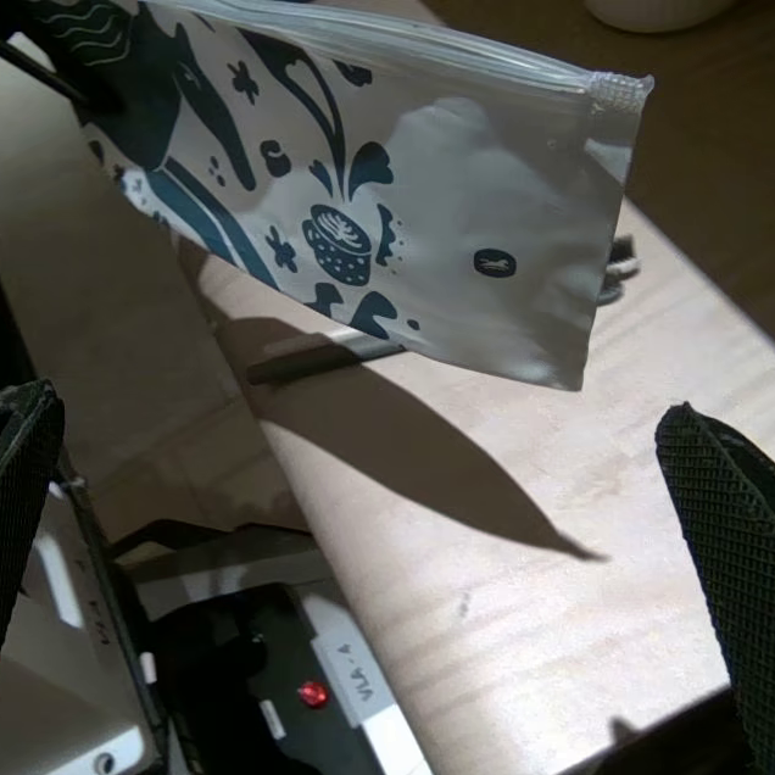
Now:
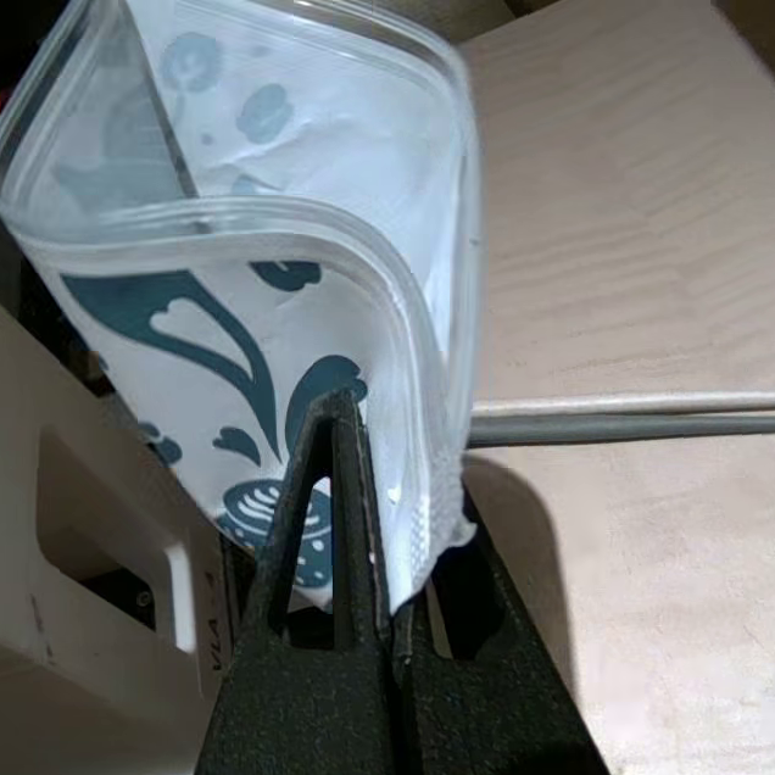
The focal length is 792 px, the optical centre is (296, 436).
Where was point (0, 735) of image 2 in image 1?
out of view
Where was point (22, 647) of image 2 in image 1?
out of view
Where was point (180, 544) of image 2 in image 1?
[49, 536]
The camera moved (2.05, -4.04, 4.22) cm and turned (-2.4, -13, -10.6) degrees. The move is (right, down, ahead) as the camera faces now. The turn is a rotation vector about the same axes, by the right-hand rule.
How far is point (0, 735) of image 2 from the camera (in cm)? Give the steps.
Match in image 1: out of view, so can't triangulate
Estimated depth ≈ 32.5 cm
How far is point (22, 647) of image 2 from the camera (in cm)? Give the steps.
Match in image 1: out of view, so can't triangulate
Estimated depth ≈ 26.6 cm
